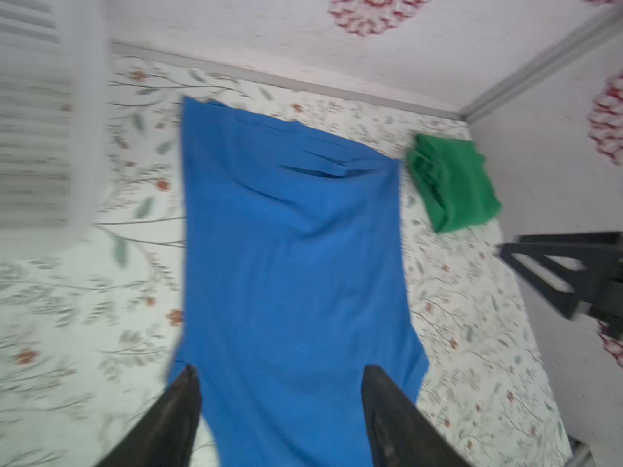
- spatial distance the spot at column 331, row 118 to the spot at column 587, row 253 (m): 0.372
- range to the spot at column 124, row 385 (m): 0.247
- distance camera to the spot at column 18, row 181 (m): 0.237
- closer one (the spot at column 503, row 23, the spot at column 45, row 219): spot at column 45, row 219
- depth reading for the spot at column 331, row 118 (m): 0.479
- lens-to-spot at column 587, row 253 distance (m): 0.247
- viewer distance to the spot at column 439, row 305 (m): 0.501
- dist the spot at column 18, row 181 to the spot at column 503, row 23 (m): 0.749
